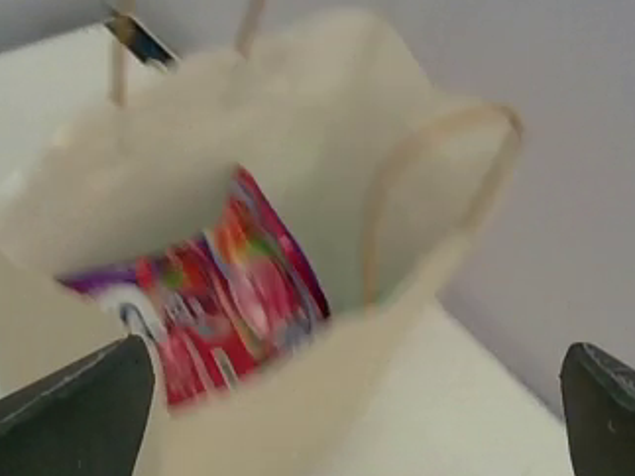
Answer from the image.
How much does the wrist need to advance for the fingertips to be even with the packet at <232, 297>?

It's 186 millimeters.

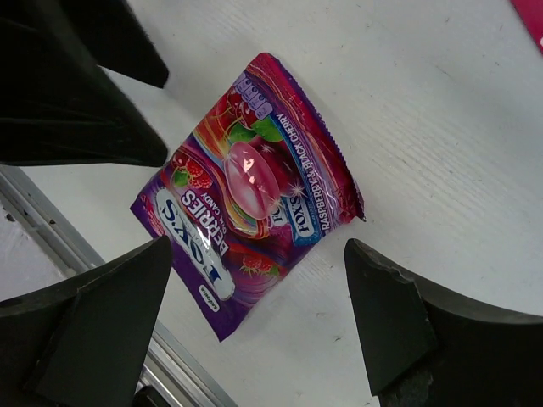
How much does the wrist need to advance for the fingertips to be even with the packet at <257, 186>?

It's 66 millimeters.

